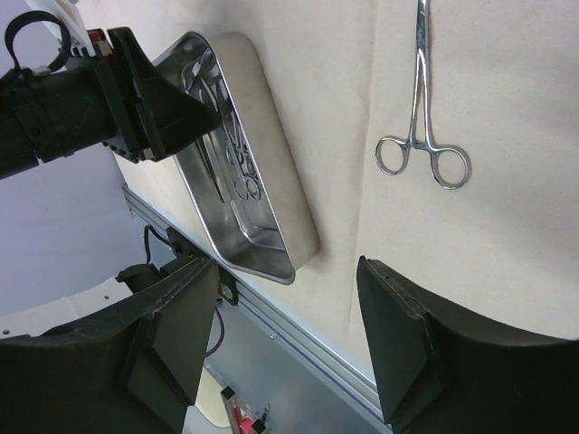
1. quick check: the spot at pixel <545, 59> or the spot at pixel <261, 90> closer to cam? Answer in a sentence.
The spot at pixel <545, 59> is closest.
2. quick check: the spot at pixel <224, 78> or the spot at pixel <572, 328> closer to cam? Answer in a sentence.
The spot at pixel <572, 328> is closest.
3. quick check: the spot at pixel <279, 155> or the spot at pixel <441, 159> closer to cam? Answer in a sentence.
The spot at pixel <441, 159> is closest.
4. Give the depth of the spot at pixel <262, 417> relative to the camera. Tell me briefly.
80.9 cm from the camera.
